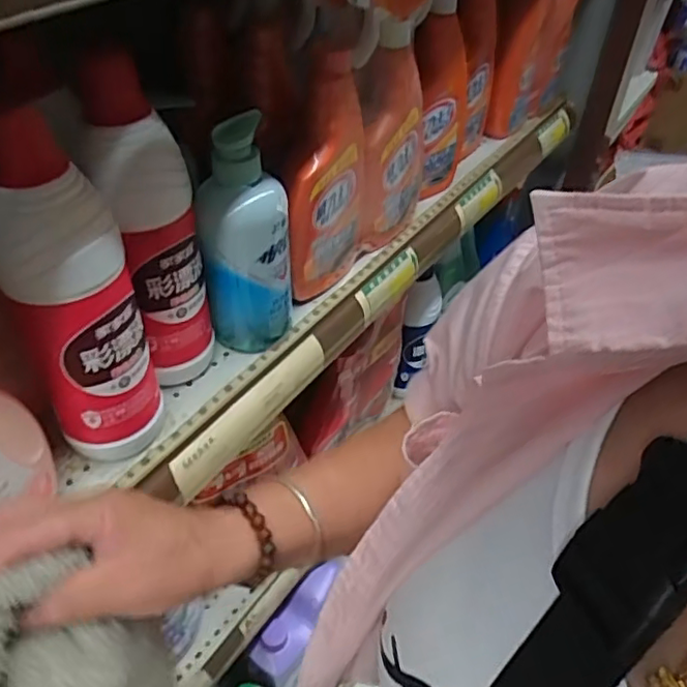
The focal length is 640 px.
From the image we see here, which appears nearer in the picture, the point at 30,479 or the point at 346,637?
the point at 346,637

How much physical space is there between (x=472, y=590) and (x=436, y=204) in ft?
1.864

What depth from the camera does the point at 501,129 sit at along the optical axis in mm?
887

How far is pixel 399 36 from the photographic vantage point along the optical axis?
568mm

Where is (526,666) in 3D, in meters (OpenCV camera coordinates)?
(0.061, 0.107, 0.213)

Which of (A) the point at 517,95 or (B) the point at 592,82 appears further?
(B) the point at 592,82

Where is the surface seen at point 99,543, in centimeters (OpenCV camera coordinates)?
(-11.7, 9.6, 30.9)

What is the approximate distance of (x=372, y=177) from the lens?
61.8 centimetres

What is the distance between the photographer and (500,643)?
0.746 feet

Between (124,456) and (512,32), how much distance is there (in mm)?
690

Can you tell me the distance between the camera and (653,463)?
19.7 cm

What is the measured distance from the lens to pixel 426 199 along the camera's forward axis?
76.9cm

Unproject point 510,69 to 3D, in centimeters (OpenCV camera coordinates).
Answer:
(21.8, -35.8, 83.9)

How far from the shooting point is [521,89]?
888 mm

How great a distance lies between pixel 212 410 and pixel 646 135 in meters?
2.552

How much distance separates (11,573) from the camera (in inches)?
11.06

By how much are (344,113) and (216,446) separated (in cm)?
28.7

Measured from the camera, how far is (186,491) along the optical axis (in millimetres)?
488

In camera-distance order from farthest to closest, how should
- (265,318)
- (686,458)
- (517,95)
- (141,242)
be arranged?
1. (517,95)
2. (265,318)
3. (141,242)
4. (686,458)

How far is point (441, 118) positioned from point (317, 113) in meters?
0.247

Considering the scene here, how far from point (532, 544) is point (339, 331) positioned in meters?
0.400

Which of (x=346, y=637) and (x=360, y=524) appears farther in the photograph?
(x=360, y=524)

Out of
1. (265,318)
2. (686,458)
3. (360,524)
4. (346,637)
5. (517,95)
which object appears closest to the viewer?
(686,458)
